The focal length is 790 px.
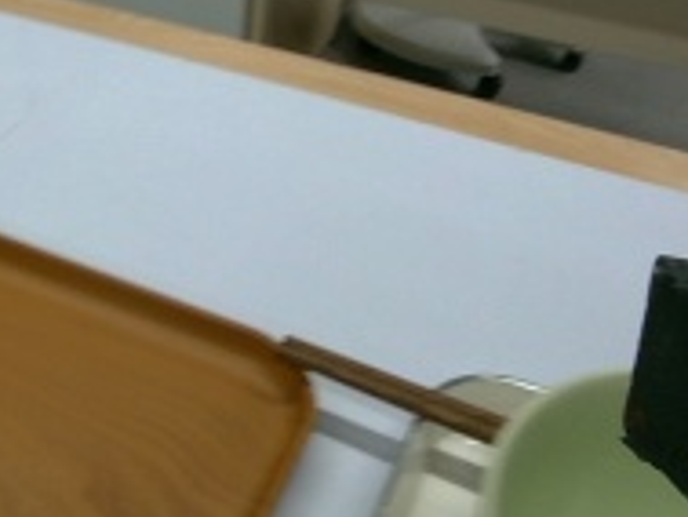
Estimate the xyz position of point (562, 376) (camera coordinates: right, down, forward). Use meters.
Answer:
(0.077, 0.043, 0.305)

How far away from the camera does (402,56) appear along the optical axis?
6.372ft

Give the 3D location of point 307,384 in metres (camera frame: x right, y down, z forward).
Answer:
(-0.013, 0.041, 0.259)

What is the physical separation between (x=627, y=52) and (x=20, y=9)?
3.605 feet

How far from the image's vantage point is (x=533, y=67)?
2.137 meters

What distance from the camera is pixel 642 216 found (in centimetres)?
40.5

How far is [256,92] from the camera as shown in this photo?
1.477 ft

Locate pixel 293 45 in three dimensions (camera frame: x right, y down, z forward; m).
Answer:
(-0.122, -0.491, 1.816)

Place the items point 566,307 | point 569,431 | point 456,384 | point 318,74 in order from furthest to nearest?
point 318,74
point 566,307
point 456,384
point 569,431

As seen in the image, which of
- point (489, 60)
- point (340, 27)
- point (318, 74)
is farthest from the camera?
point (340, 27)

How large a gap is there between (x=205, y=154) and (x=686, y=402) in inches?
12.55

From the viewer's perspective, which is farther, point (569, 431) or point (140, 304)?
point (140, 304)

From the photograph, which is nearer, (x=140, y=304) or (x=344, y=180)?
(x=140, y=304)

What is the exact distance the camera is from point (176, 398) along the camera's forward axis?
0.256 metres

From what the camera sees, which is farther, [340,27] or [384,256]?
[340,27]

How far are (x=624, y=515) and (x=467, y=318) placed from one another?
114 millimetres

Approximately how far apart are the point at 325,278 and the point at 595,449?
141mm

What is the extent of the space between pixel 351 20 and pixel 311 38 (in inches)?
6.44

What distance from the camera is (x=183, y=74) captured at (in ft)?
1.502

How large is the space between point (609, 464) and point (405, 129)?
10.25 inches

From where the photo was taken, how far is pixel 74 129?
389mm

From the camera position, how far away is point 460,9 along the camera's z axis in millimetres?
1423

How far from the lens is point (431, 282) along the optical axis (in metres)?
0.336
